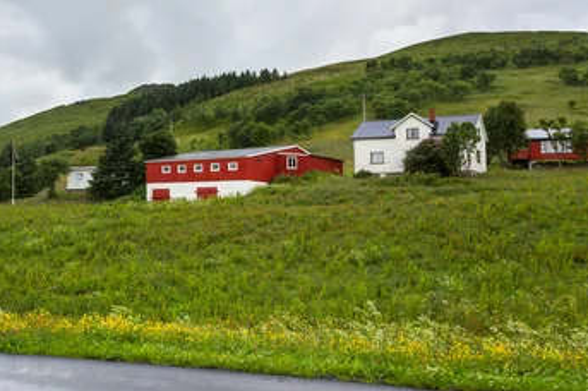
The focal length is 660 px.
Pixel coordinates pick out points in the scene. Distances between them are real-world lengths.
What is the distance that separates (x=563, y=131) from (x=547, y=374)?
6934 centimetres

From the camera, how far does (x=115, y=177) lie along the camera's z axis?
68589 millimetres

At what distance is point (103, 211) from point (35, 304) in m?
23.4

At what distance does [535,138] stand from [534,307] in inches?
2390

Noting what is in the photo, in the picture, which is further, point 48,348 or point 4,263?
point 4,263

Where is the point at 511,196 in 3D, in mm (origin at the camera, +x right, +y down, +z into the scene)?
(11519, -12, 36955)

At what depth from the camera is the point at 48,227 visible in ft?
116

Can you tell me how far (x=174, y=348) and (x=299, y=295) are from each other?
843 centimetres

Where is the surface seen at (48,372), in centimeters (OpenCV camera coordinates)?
(-410, 297, 1092)

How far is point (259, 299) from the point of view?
20.0m

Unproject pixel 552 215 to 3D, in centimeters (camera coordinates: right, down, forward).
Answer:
(1137, 82, 3093)

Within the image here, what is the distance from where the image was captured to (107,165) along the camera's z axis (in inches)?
2724

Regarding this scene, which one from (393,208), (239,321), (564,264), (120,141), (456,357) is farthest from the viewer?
(120,141)

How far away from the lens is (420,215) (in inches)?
1287

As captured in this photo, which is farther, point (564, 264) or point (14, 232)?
point (14, 232)

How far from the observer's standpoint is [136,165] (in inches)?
2754

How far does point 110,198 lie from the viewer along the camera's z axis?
6801 centimetres

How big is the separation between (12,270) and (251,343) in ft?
49.7

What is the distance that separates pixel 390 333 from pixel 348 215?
781 inches

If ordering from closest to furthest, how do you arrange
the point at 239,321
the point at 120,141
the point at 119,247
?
the point at 239,321
the point at 119,247
the point at 120,141

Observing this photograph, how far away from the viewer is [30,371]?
36.2 ft

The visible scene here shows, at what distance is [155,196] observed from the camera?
2530 inches

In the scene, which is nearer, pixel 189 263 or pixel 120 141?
pixel 189 263
